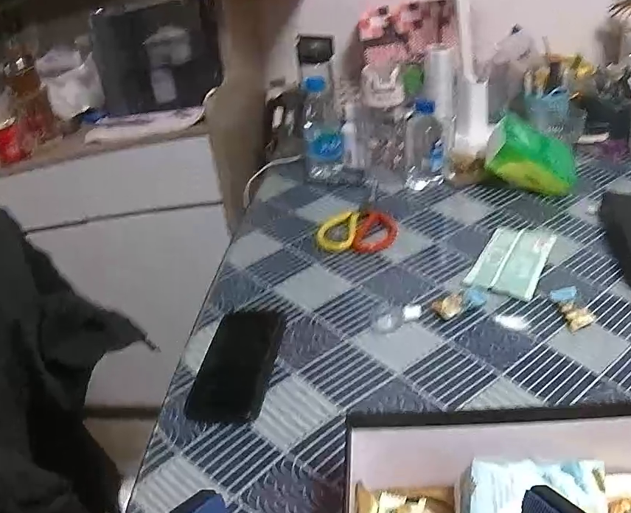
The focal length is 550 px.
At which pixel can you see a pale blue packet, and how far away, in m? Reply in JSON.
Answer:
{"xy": [507, 496], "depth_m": 0.279}

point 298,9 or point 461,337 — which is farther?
point 298,9

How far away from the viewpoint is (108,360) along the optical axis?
1.335 metres

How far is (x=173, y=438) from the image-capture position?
1.661 ft

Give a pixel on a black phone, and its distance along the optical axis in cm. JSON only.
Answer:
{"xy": [236, 364], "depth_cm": 57.0}

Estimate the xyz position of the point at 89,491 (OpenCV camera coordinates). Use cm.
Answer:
(-27.9, 26.7, 57.6)

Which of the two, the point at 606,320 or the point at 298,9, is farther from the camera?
the point at 298,9

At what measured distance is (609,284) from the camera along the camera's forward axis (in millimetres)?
623

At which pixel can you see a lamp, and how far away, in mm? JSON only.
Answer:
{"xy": [473, 119], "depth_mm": 983}

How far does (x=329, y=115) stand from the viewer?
923 mm

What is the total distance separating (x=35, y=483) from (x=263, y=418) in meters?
0.246

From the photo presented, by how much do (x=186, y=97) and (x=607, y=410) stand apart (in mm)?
954

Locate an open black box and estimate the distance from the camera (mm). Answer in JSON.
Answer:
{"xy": [555, 412], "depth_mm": 340}

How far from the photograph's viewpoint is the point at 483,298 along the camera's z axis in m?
0.628

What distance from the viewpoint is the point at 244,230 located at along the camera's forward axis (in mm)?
832

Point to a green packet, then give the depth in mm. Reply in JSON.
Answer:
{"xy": [509, 260], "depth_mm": 670}

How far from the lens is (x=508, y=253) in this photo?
2.240 feet

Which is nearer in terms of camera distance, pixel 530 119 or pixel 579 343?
pixel 579 343

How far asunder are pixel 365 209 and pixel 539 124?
43.5 cm

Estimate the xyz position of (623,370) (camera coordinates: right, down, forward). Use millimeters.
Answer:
(321, 109, 500)

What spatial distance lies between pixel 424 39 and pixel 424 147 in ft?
1.256

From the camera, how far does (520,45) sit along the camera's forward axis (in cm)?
100.8
